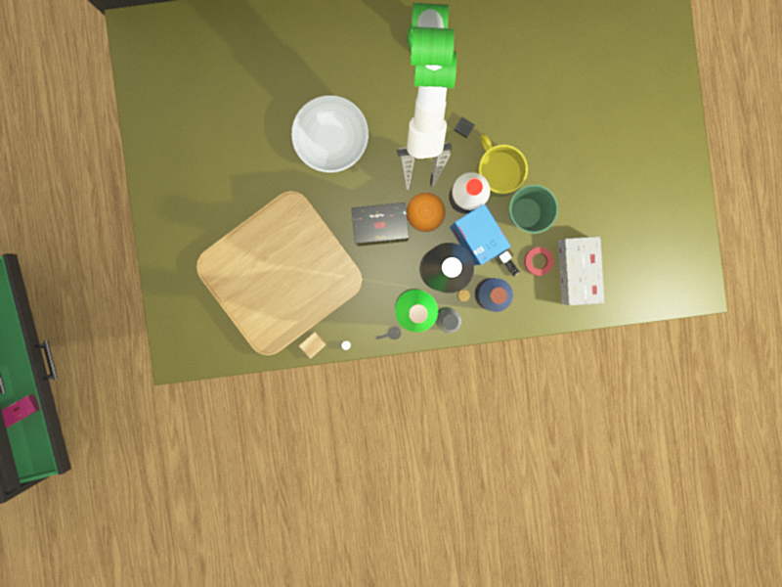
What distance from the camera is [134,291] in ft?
8.438

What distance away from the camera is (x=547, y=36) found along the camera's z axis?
1.746 m

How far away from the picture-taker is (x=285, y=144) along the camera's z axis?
1.751 m

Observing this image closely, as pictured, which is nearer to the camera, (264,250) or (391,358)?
(264,250)

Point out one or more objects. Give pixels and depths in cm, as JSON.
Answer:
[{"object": "bottle", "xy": [448, 320], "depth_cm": 162.4}, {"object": "bolt", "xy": [507, 261], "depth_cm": 173.3}]

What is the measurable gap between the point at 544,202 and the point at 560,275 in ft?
0.501

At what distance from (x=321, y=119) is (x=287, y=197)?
0.547ft

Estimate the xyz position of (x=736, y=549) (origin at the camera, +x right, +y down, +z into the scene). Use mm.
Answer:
(1016, 751, 2585)

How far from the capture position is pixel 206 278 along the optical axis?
5.753 ft

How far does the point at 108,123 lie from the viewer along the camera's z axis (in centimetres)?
256.2

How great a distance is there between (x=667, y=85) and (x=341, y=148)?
0.659 metres

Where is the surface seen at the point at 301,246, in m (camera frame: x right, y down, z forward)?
(-0.178, -0.094, 1.752)

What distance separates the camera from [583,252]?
167.7 cm

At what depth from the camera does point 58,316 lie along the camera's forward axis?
2574 mm

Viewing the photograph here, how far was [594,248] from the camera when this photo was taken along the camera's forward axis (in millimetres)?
1677

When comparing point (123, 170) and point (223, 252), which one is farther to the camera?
point (123, 170)

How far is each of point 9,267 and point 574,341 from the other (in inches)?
61.44
